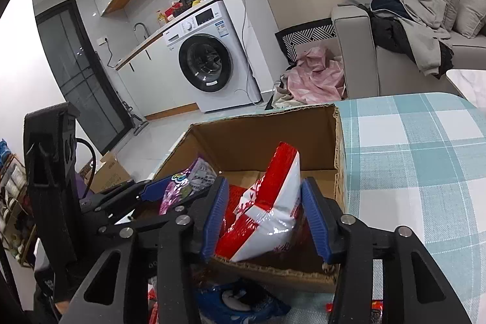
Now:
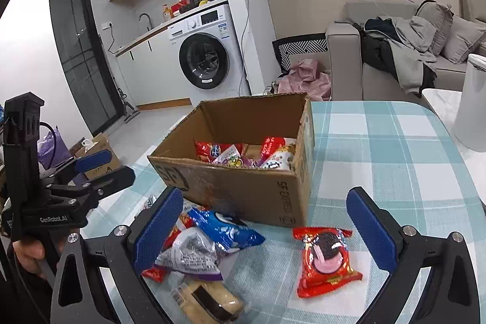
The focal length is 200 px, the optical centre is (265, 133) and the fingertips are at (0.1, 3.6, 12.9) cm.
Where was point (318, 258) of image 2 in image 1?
out of view
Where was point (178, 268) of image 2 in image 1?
out of view
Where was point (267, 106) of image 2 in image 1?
[281, 123]
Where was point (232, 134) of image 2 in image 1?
[237, 159]
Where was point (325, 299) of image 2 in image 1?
out of view
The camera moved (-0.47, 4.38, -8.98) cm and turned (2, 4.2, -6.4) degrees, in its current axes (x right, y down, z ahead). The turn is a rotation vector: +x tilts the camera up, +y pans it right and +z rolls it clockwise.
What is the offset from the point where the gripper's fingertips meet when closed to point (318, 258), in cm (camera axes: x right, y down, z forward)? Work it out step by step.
In image 1: out of view, so can't triangulate
Depth ≈ 16.1 cm
Right of the camera ≈ 5.2 cm
Down from the camera ≈ 12.1 cm
Offset = (right, down, depth) - fingertips = (5.2, 12.1, 16.1) - (0.1, 3.6, 12.9) = (5.1, 8.5, 3.2) cm
Between the fingers? no
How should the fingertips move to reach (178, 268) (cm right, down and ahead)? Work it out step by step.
In image 1: out of view, so can't triangulate
Depth ≈ 15.7 cm
Right of the camera ≈ -9.0 cm
Down from the camera ≈ 13.9 cm
Offset = (right, down, depth) - fingertips = (-9.0, 13.9, 15.7) - (0.1, 3.6, 12.9) = (-9.1, 10.3, 2.8) cm
Between the fingers? no
